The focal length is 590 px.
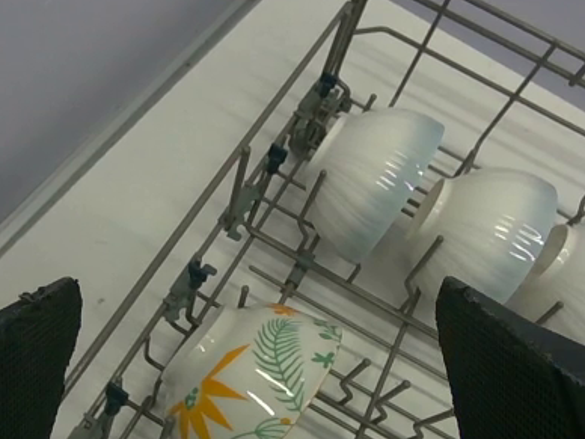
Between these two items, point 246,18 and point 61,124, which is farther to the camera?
point 246,18

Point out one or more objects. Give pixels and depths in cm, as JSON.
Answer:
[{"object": "leaf-patterned bowl", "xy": [251, 392], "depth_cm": 26.8}]

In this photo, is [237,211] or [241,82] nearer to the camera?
[237,211]

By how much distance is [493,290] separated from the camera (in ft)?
1.184

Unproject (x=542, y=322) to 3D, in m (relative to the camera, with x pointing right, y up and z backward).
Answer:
(0.162, -0.067, -0.382)

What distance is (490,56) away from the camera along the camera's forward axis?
63.9 centimetres

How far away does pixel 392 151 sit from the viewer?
0.368 metres

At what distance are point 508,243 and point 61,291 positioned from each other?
11.39 inches

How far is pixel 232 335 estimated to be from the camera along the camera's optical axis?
0.946 feet

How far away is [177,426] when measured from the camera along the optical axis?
0.283 m

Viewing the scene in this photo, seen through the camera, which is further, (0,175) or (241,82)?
(241,82)

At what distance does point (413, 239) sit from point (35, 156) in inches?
12.15

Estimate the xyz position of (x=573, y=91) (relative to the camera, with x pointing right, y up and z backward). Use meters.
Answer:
(0.299, 0.136, -0.626)

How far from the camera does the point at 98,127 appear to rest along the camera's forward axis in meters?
0.531

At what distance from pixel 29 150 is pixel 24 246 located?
8.2cm

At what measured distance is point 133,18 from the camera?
0.505 metres

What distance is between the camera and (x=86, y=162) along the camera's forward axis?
1.643 feet

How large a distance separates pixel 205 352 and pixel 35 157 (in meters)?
0.277
